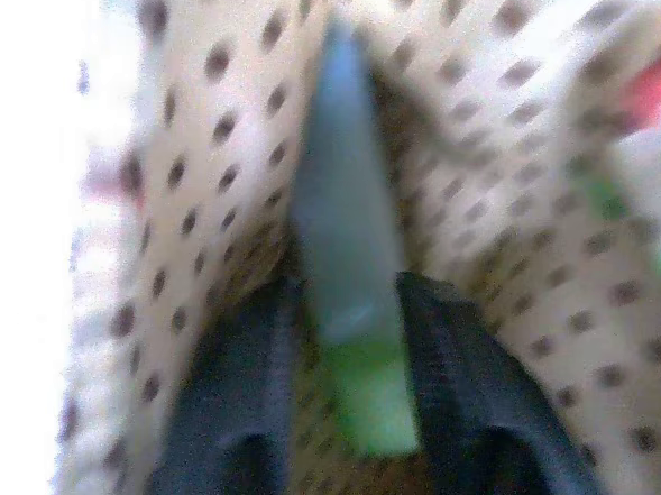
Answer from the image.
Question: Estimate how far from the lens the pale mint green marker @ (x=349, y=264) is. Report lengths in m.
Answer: 0.100 metres.

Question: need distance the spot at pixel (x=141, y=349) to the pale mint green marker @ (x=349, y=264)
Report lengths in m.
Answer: 0.050 metres.

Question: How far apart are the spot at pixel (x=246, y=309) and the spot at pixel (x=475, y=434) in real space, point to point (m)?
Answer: 0.042 metres.

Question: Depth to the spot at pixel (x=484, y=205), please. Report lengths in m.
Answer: 0.117 metres.

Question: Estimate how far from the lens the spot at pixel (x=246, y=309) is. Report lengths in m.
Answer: 0.079 metres.

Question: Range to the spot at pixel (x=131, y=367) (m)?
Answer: 0.060 metres.

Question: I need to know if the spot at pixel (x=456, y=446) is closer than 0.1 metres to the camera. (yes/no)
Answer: Yes.

